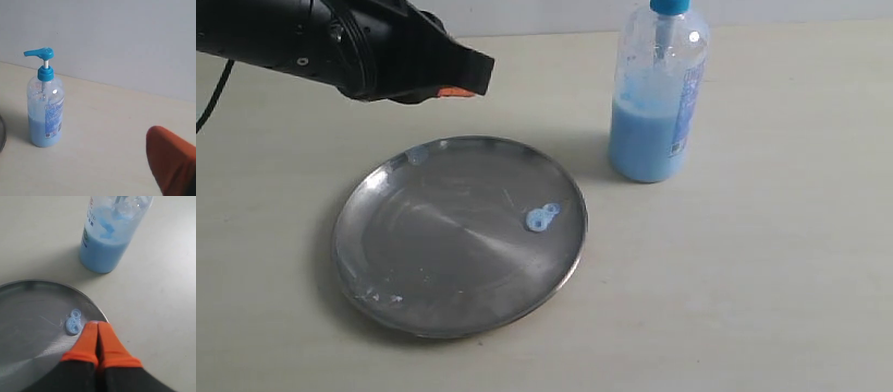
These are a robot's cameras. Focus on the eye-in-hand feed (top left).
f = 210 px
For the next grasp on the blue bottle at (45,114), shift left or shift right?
I'm going with left.

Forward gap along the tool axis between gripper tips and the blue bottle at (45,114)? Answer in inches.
It's 13 inches.

